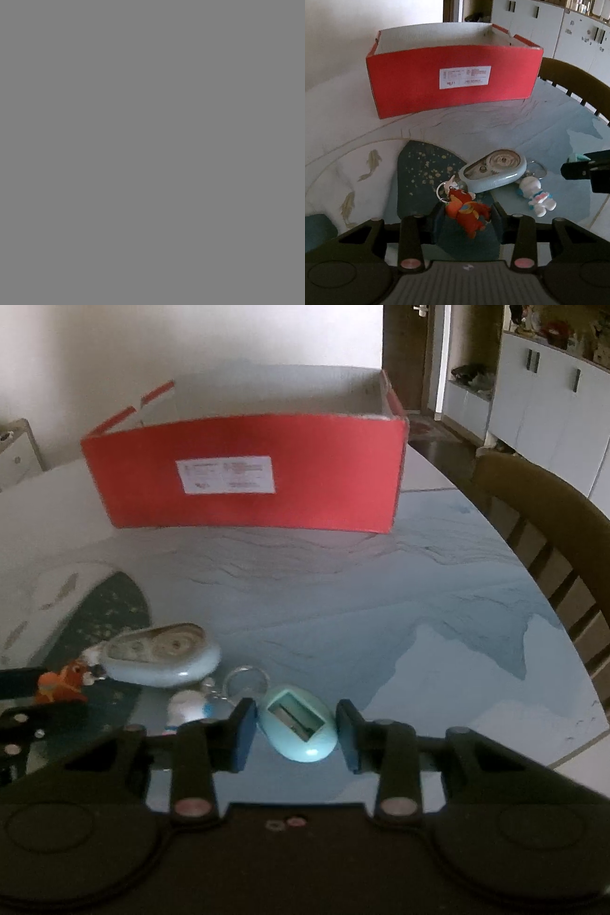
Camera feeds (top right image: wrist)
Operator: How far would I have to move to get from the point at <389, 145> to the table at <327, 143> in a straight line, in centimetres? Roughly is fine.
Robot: 11 centimetres
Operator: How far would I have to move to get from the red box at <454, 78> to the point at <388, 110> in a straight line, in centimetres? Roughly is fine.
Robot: 11 centimetres
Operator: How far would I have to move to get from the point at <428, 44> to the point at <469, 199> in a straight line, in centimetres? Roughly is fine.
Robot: 38 centimetres
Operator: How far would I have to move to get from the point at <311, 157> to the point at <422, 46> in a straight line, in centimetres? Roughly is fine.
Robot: 33 centimetres
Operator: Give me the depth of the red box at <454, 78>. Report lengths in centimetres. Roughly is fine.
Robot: 27 centimetres
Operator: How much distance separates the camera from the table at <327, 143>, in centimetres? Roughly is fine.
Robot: 25 centimetres
